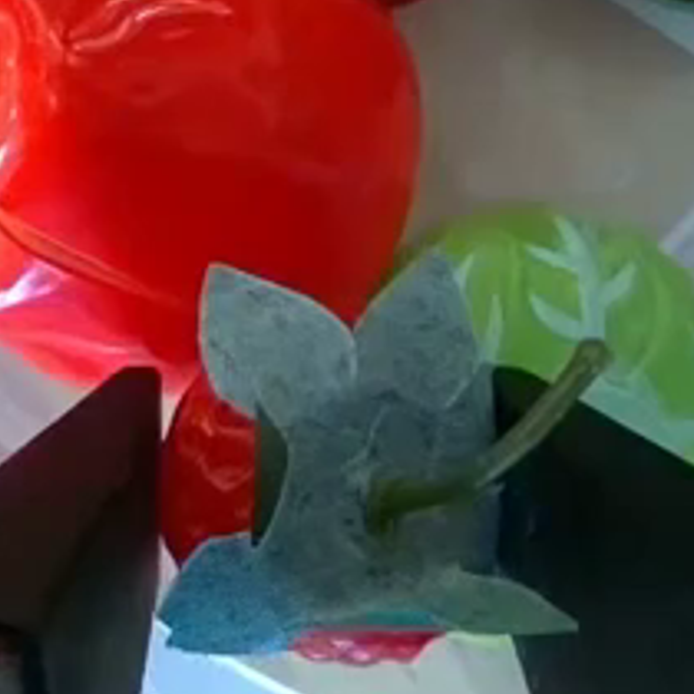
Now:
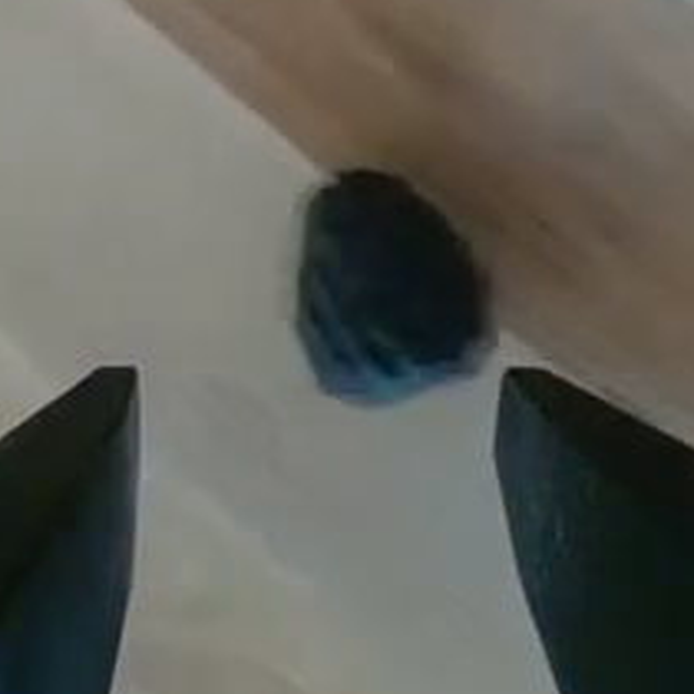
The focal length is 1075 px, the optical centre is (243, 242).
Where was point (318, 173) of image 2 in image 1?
out of view
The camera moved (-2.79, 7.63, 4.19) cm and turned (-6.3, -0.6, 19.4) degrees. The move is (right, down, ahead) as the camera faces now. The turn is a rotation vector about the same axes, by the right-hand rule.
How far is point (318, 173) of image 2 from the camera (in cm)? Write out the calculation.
Same point in image 1: out of view, so can't triangulate
Depth ≈ 14.0 cm
